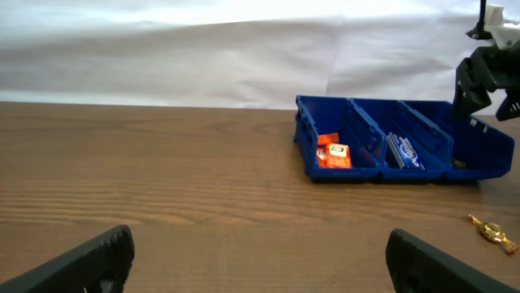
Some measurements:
What distance along the pointing axis separates the jaws from the gold candy seen at (490, 229)?
(1) 0.19 m
(2) 0.39 m
(3) 0.79 m
(4) 0.09 m
Answer: (1)
Find the distance between the blue mint pack and the camera.
(1) 0.83 m
(2) 1.70 m
(3) 3.46 m
(4) 0.41 m
Answer: (4)
my fingertips and the orange box seen at (338, 150): how far apart?
(1) 0.08 m
(2) 0.17 m
(3) 0.71 m
(4) 0.34 m
Answer: (4)
